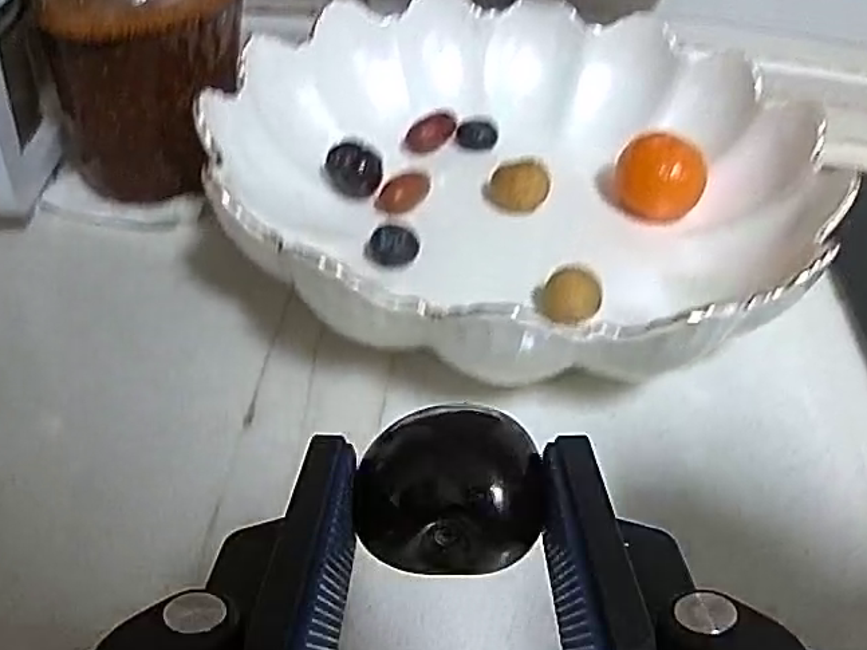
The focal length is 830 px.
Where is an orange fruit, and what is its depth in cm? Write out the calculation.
Position in the image: (662, 177)
Endpoints: (640, 220), (678, 136)
Apparent span = sqrt((678 - 640)^2 + (220 - 136)^2) = 92 px
Physical span ≈ 4.5 cm
Distance from the camera = focal length * physical span / apparent span = 830 * 4.5 / 92 = 40.6 cm
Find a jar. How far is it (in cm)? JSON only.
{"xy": [140, 43], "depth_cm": 33.9}
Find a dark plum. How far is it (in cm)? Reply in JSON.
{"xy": [448, 488], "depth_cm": 11.2}
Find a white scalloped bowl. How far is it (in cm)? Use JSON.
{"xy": [324, 90], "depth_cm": 41.7}
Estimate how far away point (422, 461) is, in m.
0.114
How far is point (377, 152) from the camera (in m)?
0.424
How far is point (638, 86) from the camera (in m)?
0.450
